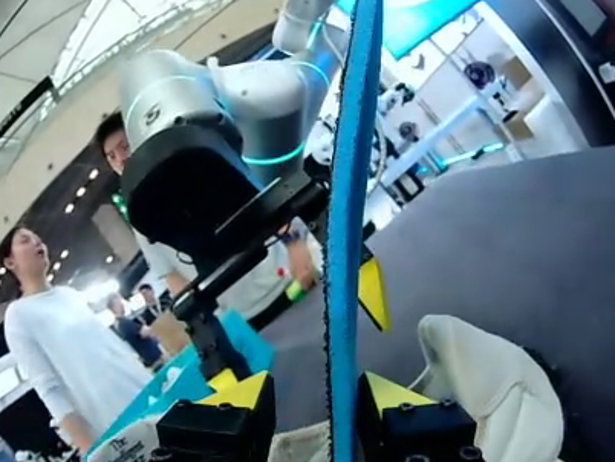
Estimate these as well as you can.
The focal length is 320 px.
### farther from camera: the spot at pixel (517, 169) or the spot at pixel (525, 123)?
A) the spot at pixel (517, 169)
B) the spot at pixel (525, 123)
B

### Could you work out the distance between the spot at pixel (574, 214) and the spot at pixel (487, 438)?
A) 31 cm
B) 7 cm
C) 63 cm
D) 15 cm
A

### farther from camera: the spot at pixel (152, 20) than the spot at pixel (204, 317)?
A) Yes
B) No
A

